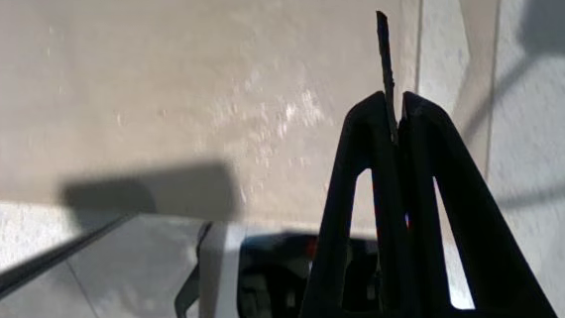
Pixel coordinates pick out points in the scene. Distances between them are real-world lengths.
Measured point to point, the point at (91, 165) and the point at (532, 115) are 30.6 centimeters apart.
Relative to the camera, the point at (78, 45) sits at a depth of 46.7 centimeters.
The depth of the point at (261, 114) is 43.7 centimeters.
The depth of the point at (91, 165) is 47.3 centimeters.
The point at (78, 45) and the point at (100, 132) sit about 6.4 centimeters from each other.
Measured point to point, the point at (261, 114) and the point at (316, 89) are 4.2 centimeters apart.
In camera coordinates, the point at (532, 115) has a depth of 38.8 centimeters.
